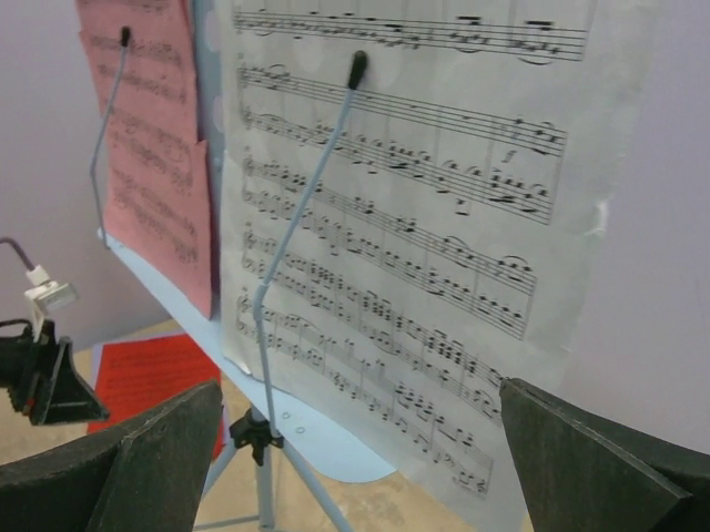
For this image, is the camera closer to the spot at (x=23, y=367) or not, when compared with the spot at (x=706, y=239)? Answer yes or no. no
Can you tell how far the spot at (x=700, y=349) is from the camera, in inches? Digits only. 18.9
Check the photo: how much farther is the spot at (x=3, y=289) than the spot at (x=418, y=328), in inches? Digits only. 23.9
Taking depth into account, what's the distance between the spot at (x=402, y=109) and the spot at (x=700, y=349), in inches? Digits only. 18.9
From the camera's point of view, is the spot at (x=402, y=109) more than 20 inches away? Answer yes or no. no
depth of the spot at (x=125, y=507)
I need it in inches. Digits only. 3.4
